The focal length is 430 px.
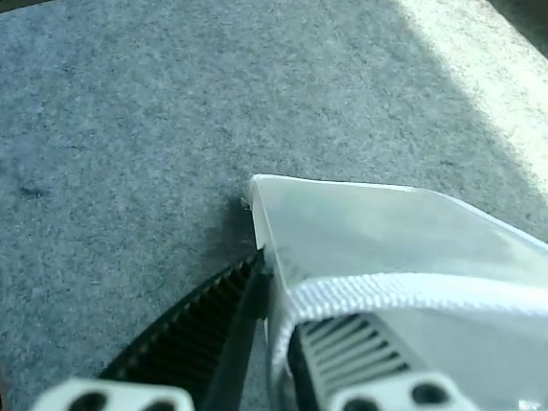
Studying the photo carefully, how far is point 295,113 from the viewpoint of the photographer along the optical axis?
0.35 meters

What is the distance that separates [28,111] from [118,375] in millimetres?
313

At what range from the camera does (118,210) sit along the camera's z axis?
303 mm

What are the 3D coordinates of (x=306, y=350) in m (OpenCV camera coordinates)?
(0.007, 0.030, 0.092)

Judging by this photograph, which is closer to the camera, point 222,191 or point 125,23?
point 222,191

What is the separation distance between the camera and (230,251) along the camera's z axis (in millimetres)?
295

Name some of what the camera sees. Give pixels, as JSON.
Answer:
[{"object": "clear pouch", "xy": [399, 247]}]

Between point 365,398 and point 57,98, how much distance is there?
34.4 cm

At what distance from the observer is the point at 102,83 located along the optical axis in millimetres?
350

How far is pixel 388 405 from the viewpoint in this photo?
0.235ft

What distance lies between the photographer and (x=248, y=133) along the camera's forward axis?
0.34 meters

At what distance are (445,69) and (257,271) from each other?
0.33 meters

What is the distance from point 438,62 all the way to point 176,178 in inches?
10.06

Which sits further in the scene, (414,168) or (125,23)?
(125,23)

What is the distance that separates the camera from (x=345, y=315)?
10.1 centimetres

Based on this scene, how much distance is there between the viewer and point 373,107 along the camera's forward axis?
360 mm

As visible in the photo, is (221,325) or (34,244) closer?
(221,325)

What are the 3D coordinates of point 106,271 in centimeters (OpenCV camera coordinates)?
(-10.7, 4.2, 28.3)
